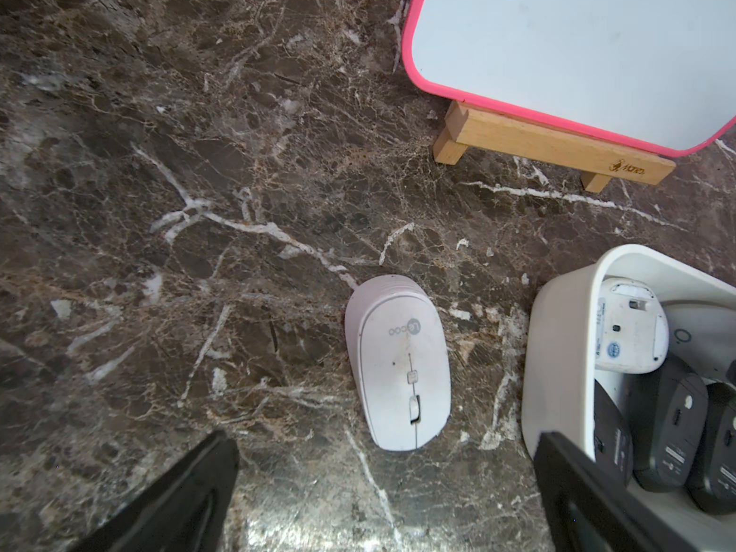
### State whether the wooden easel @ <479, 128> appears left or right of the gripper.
Looks like right.

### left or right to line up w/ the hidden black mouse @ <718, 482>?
Hmm, right.

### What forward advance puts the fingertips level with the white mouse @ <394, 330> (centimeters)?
Something like 8.3 cm.

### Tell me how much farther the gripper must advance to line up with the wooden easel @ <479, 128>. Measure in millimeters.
About 149 mm along the axis.

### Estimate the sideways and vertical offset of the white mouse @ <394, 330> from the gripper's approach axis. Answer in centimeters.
It's 0.5 cm right and 2.3 cm down in the gripper's frame.

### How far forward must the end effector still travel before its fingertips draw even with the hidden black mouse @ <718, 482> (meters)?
Estimated 0.078 m.

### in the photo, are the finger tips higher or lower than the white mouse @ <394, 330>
The finger tips are lower in the photo.

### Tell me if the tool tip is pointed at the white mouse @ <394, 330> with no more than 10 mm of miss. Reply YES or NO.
NO

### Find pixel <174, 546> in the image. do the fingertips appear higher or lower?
The fingertips are higher in the image.

